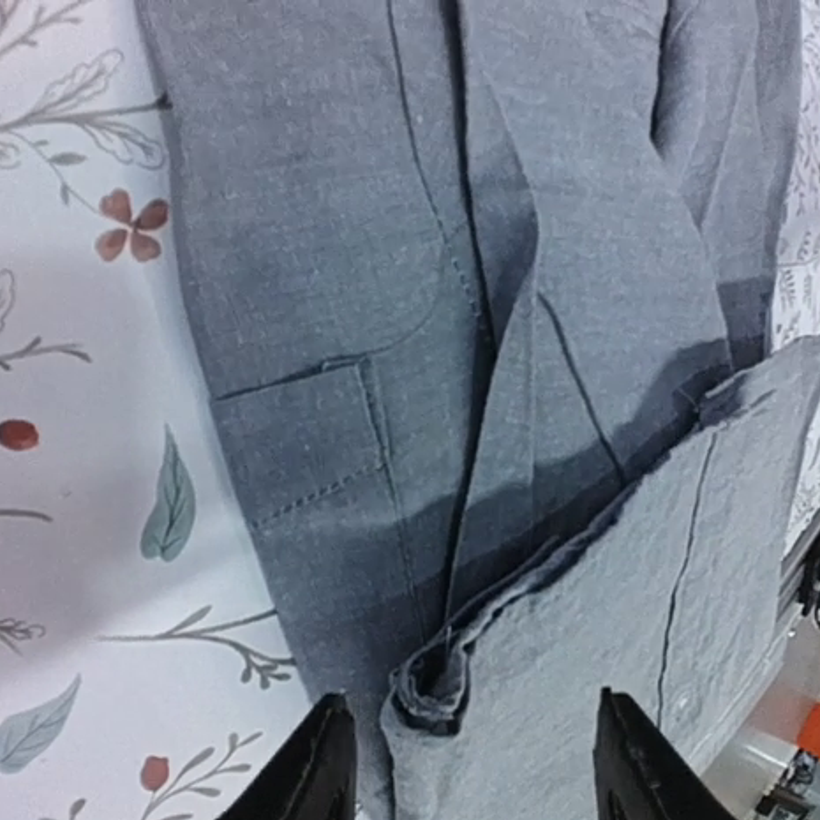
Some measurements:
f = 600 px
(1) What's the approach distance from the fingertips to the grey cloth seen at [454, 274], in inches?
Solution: 2.4 inches
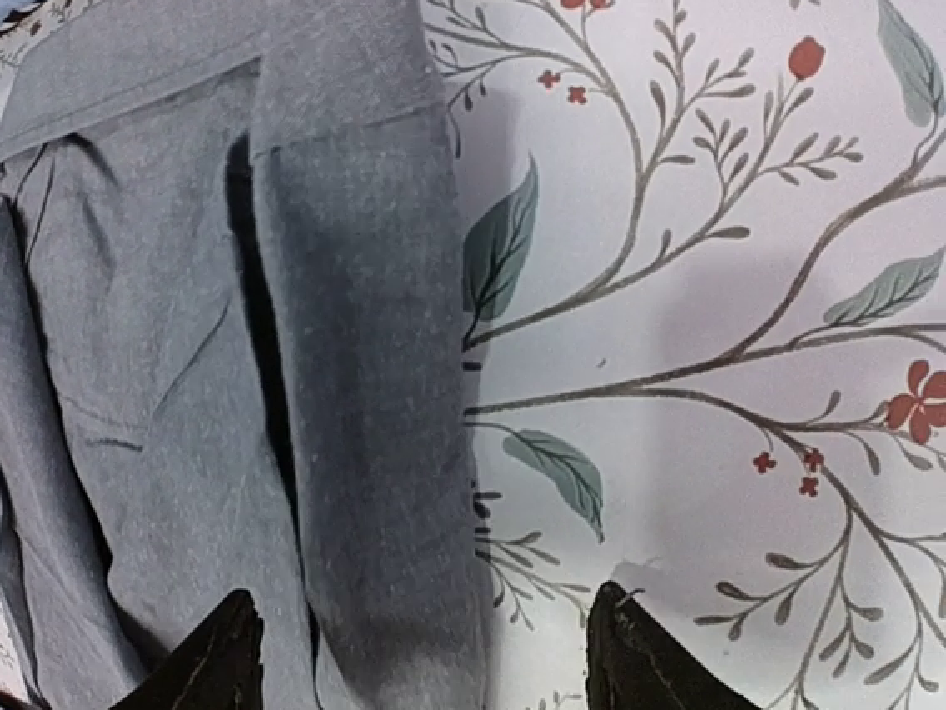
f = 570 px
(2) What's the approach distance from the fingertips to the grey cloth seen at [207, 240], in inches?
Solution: 2.3 inches
